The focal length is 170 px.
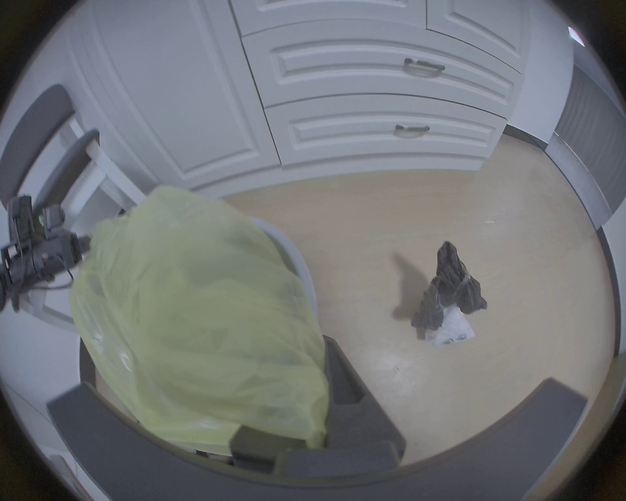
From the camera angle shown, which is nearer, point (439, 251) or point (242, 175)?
point (439, 251)

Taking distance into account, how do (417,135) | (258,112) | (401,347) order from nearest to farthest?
(401,347)
(258,112)
(417,135)

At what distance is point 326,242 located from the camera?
0.434 m

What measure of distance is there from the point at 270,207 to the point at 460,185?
677 millimetres

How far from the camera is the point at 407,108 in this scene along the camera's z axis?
32.7 cm

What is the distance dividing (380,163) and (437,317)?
48.3cm

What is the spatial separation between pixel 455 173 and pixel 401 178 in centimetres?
25.7

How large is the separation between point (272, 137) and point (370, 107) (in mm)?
272

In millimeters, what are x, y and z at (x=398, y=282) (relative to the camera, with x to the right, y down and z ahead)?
(196, 73, 358)

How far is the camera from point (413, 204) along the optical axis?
45.1cm

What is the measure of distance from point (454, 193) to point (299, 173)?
0.531 meters

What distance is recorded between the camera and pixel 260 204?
53.2cm

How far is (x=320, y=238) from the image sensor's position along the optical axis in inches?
17.37

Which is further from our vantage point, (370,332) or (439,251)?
(370,332)

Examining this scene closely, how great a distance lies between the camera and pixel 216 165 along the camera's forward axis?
0.457 metres

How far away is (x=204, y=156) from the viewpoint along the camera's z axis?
0.419 meters

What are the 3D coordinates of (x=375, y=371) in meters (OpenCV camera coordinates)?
(0.125, 0.239, 0.282)

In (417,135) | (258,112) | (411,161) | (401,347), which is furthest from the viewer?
(411,161)

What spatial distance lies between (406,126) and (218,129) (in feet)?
1.704

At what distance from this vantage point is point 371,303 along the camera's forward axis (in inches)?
13.67

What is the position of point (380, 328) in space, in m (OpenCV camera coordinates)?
(0.141, 0.162, 0.320)

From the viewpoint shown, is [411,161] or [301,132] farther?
[411,161]

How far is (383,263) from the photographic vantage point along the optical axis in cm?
38.4
